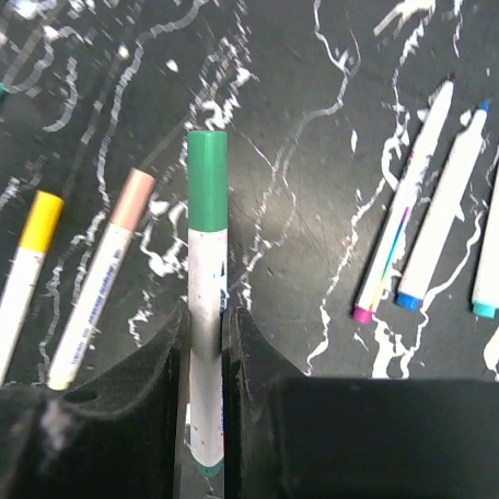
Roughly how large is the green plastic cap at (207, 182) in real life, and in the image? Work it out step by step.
Actual size ≈ 2.9 cm
Edge pixels: (207, 130), (207, 231)
Apparent size = 231 - 130 = 101 px
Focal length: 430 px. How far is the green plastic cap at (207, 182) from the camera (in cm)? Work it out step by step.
Distance = focal length * actual size / apparent size = 430 * 2.9 / 101 = 12.3 cm
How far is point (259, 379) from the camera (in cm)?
8.4
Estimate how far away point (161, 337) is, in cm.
11.1
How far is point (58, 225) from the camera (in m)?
0.229
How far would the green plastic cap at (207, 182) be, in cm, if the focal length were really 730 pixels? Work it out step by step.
Distance = focal length * actual size / apparent size = 730 * 2.9 / 101 = 21.0 cm
